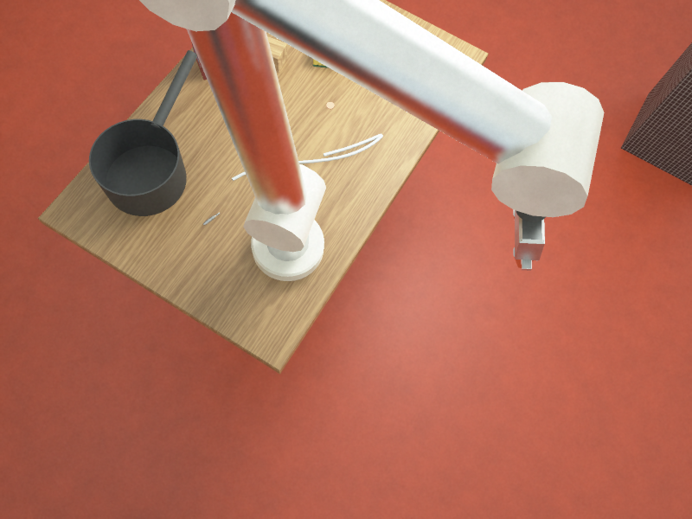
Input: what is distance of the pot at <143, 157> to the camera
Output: 1.30 meters.
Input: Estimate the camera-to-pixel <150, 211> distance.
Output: 1.24 meters.
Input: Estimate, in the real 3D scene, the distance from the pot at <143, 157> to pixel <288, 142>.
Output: 0.55 meters.
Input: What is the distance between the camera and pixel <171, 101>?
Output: 1.24 meters.
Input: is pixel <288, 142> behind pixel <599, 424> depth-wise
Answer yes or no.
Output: No.
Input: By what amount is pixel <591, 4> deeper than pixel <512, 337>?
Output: 0.50 meters.
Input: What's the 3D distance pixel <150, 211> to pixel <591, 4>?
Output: 1.98 meters.
